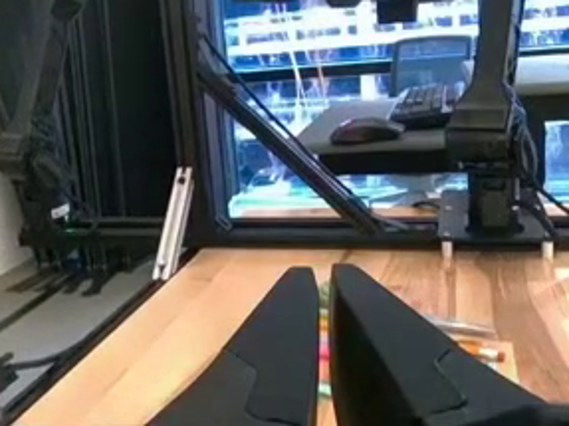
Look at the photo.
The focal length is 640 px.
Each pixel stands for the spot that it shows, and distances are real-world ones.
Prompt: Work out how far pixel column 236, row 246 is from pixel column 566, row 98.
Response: The distance is about 79.1 cm.

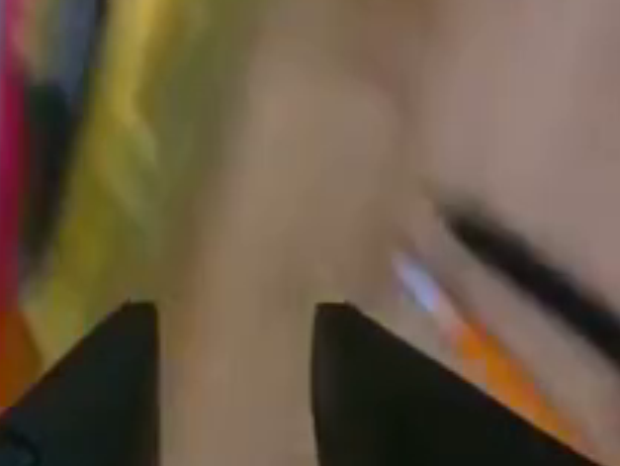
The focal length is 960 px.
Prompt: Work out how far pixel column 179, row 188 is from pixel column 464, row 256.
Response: The distance is about 6.9 cm.

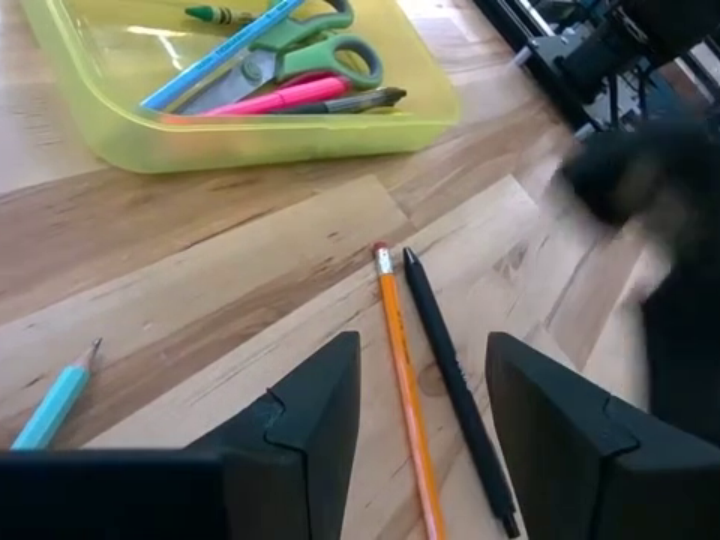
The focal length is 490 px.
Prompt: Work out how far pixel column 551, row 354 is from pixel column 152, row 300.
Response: The distance is about 22.9 cm.

